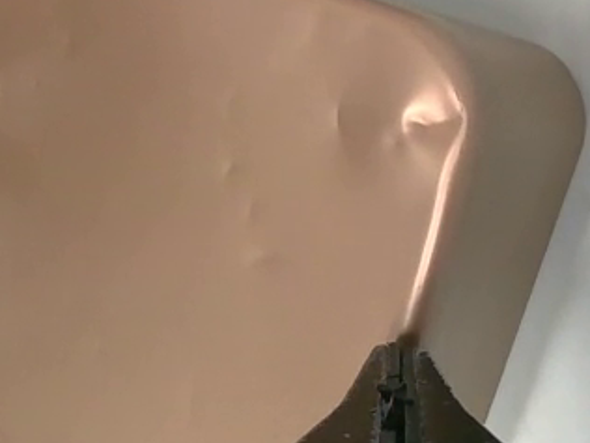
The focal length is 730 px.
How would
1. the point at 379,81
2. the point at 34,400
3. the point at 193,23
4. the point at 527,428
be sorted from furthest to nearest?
the point at 34,400
the point at 527,428
the point at 193,23
the point at 379,81

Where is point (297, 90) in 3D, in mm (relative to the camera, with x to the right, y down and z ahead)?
(1, -26, 148)

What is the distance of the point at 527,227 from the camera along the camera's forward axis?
0.531 feet

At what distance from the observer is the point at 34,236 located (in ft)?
0.726

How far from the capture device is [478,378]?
17.7 cm

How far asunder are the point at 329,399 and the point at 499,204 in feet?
0.175

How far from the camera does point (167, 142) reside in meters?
0.178

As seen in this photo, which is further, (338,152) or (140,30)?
(140,30)

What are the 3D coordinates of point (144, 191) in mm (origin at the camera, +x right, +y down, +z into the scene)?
(-36, -7, 185)

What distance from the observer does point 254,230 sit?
0.527 ft

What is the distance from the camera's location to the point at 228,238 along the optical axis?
0.547ft

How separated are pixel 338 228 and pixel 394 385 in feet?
0.124

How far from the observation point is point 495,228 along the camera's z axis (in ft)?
0.484

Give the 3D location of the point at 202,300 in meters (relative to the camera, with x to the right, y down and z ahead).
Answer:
(-0.021, 0.019, 0.175)

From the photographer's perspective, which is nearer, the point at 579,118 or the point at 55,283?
the point at 579,118

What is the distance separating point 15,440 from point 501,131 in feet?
0.626

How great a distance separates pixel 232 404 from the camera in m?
0.174

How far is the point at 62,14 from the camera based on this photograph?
20.0cm

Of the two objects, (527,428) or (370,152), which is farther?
(527,428)

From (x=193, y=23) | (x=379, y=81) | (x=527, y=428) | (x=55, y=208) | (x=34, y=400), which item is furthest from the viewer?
(x=34, y=400)

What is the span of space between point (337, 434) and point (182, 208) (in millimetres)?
91

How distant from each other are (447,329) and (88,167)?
105 millimetres

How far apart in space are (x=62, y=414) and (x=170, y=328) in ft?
0.205
